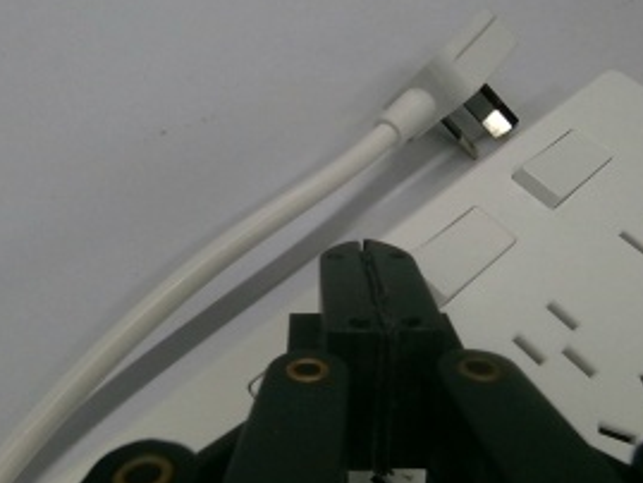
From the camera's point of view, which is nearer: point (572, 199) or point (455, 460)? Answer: point (455, 460)
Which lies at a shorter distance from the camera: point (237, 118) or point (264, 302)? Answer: point (264, 302)
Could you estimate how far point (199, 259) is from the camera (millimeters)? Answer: approx. 128 millimeters
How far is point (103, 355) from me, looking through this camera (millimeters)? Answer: approx. 120 millimeters
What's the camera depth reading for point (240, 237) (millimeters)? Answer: approx. 131 millimeters
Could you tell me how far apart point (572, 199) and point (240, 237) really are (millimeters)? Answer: approx. 88 millimeters
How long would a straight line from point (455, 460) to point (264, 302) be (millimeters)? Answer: approx. 85 millimeters
